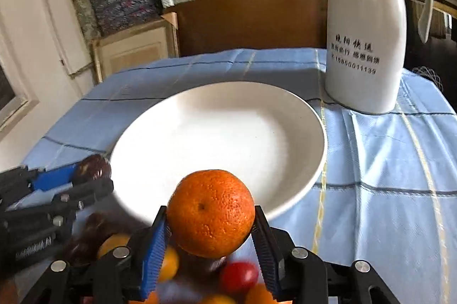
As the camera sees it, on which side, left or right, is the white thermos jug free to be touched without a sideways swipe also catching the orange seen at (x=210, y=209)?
right
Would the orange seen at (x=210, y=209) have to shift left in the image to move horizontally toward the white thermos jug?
no
